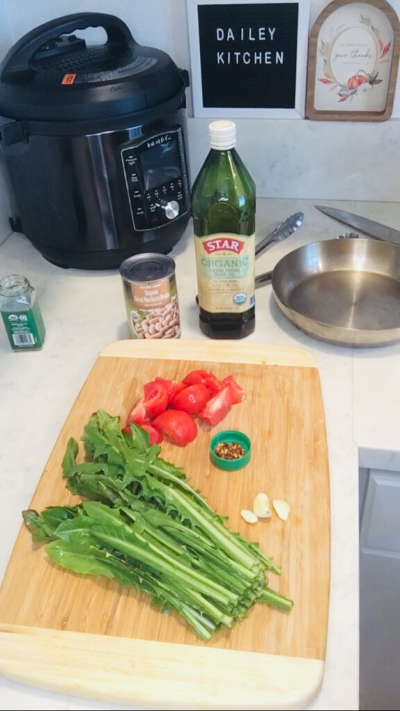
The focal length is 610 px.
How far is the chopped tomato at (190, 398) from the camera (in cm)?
76.2
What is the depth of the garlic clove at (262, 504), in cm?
64.1
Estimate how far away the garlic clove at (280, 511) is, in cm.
63.9
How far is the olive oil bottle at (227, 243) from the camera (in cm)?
79.0
